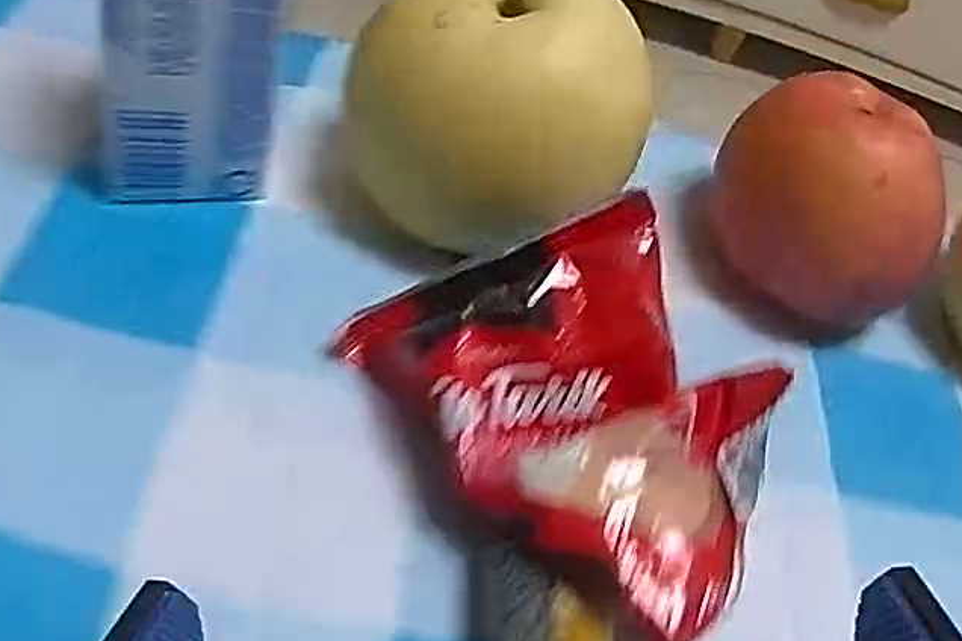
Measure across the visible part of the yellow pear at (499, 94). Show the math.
Physical span ≈ 8.4 cm
Endpoints: (348, 170), (637, 25)
Span in the image = sqrt((637 - 348)^2 + (170 - 25)^2) = 323 px
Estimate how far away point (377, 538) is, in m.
0.19
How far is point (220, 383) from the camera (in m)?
0.20
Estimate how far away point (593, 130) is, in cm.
21.7
